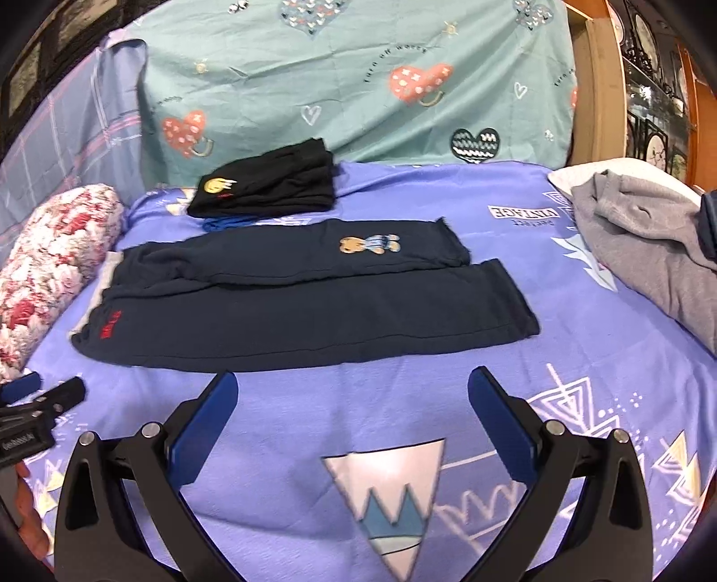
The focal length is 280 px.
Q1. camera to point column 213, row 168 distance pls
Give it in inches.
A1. 24 inches

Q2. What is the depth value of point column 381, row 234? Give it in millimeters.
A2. 401 millimeters

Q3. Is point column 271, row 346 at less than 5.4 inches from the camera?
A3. no

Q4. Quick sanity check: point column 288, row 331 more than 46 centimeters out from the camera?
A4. no

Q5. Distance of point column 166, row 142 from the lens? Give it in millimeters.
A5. 538 millimeters

